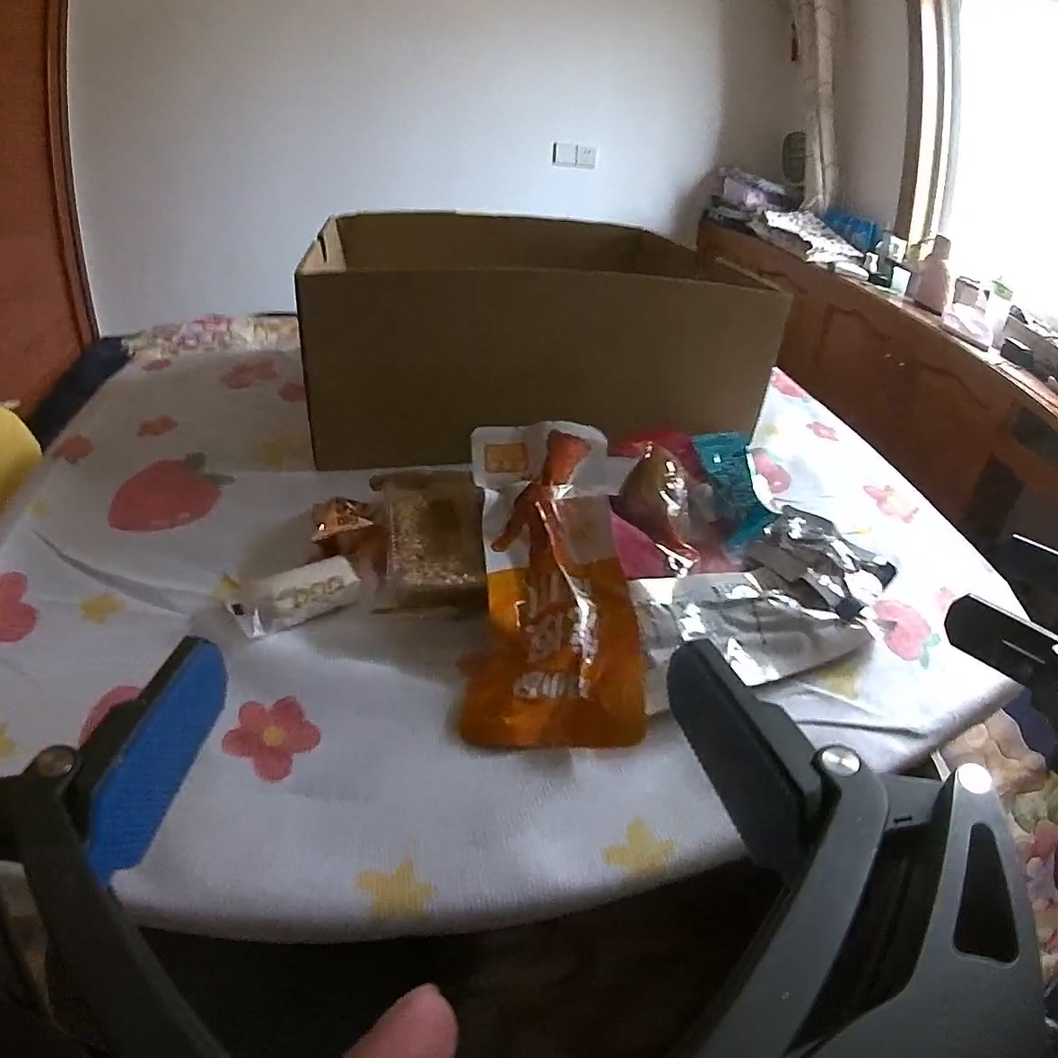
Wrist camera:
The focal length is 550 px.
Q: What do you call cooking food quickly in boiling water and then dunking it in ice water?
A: Blanching
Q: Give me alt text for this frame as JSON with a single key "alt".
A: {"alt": "Gripper jaws facing a table with a floral cloth, packaged snacks and an open cardboard box"}
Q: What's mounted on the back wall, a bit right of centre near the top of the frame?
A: It's a pair of white wall plates, like a switch and a socket.
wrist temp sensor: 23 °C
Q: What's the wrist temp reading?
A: 23 °C
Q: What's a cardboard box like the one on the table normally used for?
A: It's normally used for storing, packing or shipping things.
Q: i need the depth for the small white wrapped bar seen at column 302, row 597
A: around 231 mm
